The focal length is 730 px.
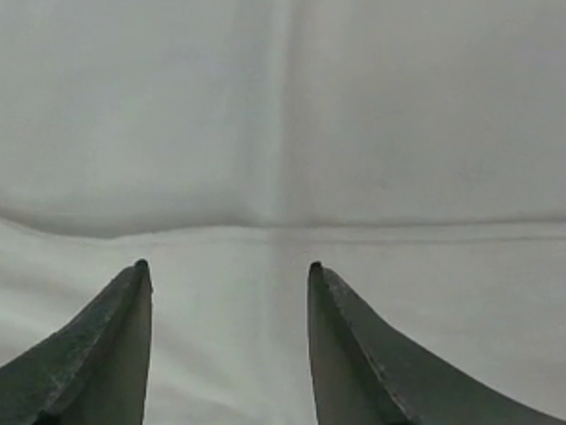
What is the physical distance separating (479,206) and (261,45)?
98mm

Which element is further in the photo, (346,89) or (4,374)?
(346,89)

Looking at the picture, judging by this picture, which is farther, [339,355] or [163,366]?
[163,366]

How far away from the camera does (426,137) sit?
0.868ft

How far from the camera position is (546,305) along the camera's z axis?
0.272 meters

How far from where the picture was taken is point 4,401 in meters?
0.081

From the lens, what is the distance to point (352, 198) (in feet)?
0.873

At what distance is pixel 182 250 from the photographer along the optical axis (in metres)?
0.266

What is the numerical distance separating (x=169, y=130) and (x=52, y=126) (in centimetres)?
4.3

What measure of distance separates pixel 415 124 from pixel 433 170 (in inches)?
0.71

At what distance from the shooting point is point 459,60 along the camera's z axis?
0.861ft

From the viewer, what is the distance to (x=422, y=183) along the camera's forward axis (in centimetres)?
26.6

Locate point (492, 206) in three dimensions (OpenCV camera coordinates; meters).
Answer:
(0.076, -0.003, 0.268)

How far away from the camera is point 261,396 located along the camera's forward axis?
0.892 feet

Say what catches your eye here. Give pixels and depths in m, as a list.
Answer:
- hem (481, 231): 0.268 m

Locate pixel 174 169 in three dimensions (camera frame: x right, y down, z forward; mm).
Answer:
(-40, -16, 263)

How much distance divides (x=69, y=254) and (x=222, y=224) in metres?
0.058
